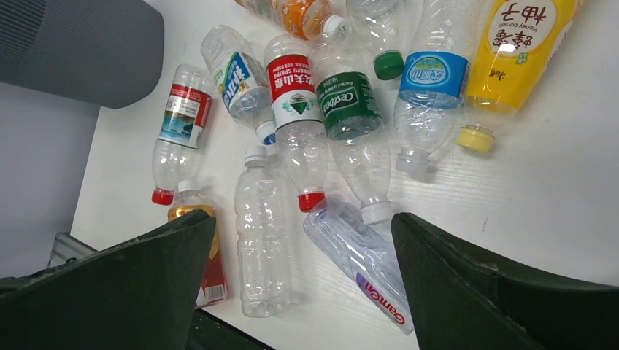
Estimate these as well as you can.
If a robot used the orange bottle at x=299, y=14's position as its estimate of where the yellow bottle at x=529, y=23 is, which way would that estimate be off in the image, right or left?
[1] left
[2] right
[1]
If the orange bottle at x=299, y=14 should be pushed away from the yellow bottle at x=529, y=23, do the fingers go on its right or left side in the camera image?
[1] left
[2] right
[2]
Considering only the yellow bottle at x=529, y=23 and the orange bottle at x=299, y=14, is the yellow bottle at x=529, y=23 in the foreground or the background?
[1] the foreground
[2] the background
[1]
